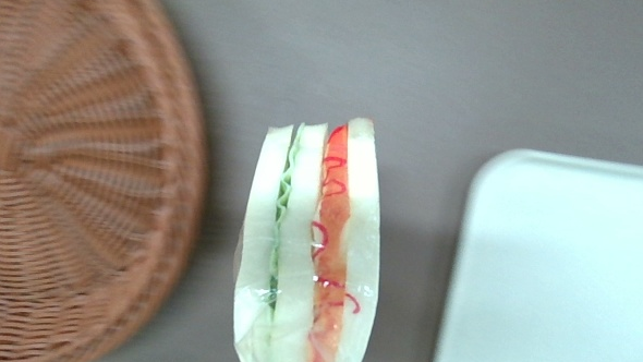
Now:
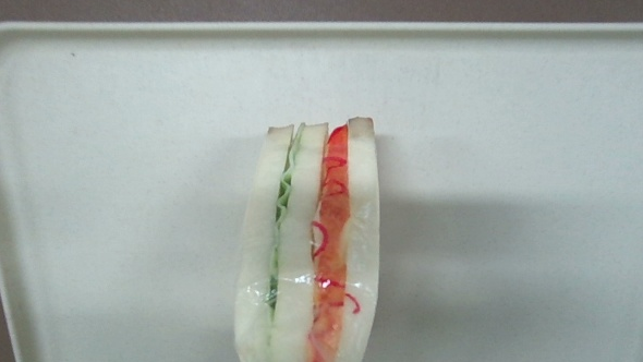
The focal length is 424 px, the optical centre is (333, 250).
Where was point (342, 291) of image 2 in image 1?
moved
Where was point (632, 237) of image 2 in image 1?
out of view
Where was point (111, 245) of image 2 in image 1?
[528, 308]
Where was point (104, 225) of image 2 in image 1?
[529, 293]
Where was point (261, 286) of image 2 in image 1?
moved
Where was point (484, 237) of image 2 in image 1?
out of view
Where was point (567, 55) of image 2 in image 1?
out of view
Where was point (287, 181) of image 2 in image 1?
moved
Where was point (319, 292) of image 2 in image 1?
moved
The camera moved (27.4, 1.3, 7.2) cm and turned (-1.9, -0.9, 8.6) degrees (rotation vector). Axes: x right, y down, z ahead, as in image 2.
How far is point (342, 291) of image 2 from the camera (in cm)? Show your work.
Match in image 1: it moved, so can't triangulate
Estimated depth ≈ 12.7 cm
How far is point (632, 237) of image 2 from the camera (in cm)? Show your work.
Match in image 1: out of view, so can't triangulate
Estimated depth ≈ 22.8 cm
